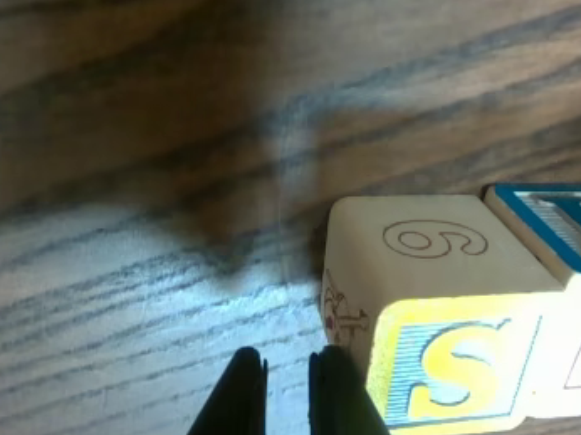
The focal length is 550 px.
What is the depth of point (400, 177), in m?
0.102
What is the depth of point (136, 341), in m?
0.111
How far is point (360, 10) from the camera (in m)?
0.087
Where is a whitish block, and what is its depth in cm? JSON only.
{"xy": [439, 291], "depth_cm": 7.9}
